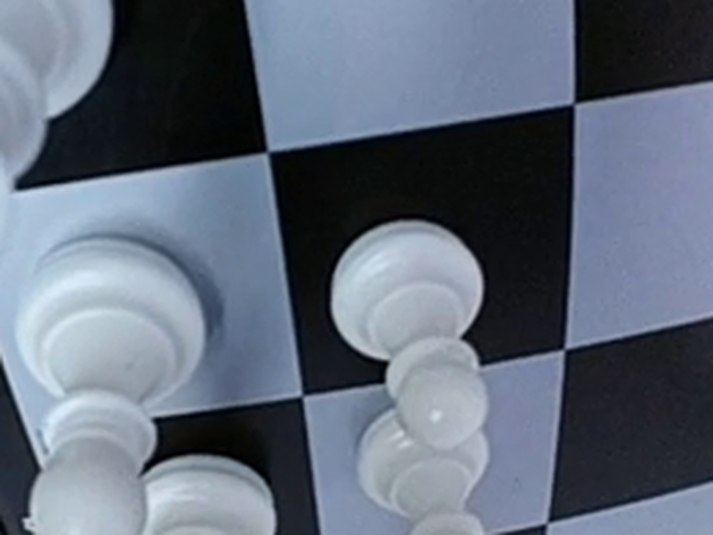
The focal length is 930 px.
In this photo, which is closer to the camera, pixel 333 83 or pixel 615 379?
pixel 333 83

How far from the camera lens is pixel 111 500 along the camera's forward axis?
7.0 cm

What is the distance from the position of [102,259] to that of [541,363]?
5.3 centimetres

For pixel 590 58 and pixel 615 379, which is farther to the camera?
pixel 615 379

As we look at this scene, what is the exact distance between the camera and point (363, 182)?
0.093 metres

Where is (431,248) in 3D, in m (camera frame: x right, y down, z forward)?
(0.008, -0.002, 0.093)

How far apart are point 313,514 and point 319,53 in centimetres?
6.1

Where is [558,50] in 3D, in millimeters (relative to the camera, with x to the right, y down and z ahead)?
(20, -21, 88)

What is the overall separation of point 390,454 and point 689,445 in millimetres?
46

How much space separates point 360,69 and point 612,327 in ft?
0.151

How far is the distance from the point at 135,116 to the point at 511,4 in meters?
0.037

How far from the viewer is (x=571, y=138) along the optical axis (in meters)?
0.094

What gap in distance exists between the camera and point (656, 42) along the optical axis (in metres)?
0.090

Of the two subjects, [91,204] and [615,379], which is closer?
[91,204]

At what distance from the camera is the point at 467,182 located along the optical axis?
9.5 centimetres

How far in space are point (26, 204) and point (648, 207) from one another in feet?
0.217

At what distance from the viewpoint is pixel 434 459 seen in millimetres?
106

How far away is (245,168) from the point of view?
9.0cm

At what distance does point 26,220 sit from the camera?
89mm

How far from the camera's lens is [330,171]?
0.300 feet

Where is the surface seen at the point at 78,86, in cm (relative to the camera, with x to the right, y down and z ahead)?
(-2.4, -1.5, 7.6)
